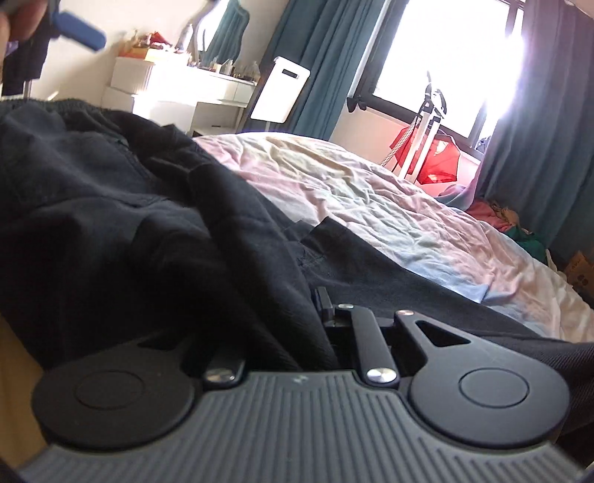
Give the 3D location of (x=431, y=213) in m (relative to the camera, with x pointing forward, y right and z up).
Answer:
(0.593, 0.300, 0.042)

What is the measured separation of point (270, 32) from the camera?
1.760 meters

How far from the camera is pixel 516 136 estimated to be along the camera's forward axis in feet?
3.936

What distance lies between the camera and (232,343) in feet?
0.231

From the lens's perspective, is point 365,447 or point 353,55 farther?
point 353,55

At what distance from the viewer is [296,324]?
7.6cm

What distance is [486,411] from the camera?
38 mm

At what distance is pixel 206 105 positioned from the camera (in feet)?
4.921

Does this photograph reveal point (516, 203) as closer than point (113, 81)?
No

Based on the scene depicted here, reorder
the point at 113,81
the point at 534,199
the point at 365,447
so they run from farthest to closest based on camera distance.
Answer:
the point at 534,199 > the point at 113,81 > the point at 365,447

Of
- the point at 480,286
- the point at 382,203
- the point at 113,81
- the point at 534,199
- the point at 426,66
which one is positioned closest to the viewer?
the point at 480,286

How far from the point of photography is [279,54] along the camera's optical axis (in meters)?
1.836

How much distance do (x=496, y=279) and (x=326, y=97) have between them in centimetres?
168.6

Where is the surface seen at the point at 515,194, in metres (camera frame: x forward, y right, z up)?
(1.340, 1.328, 0.226)

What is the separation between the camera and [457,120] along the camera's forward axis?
63.09 inches

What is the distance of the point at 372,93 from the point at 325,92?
0.334m

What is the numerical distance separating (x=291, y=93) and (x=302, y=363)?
5.251 ft

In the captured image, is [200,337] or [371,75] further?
[371,75]

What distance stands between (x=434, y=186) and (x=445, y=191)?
0.071 meters

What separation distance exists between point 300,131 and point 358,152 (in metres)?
0.441

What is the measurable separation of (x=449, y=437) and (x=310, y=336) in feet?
0.159

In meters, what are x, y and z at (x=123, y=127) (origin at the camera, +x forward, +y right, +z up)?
(0.271, -0.220, 0.127)

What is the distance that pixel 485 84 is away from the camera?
1422 mm
